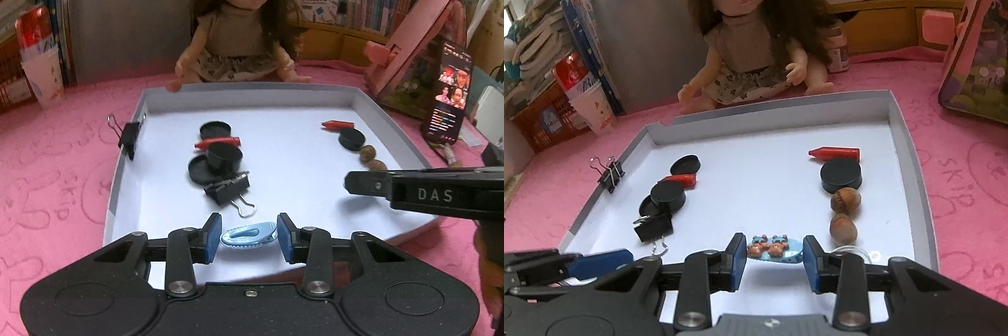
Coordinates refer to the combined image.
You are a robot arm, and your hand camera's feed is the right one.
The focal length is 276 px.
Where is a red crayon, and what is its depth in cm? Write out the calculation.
Pixel: (835, 153)
Opposite edges: (808, 154), (860, 153)
Span in the image = √((860 - 808)² + (154 - 153)²) = 52 px
Actual span ≈ 4.6 cm
Depth = focal length × actual span / span in the image = 276 × 4.6 / 52 = 24.4 cm
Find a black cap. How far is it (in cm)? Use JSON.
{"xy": [840, 175], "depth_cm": 21.0}
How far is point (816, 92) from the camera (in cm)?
31.5
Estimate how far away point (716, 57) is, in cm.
36.8
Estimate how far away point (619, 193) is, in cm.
28.1
